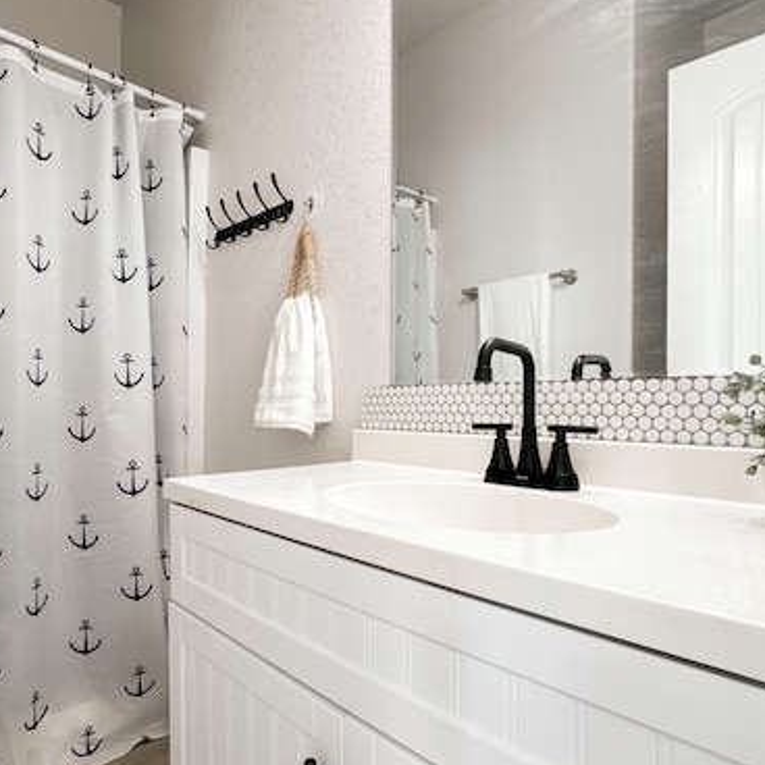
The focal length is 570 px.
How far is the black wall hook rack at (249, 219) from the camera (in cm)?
156.1
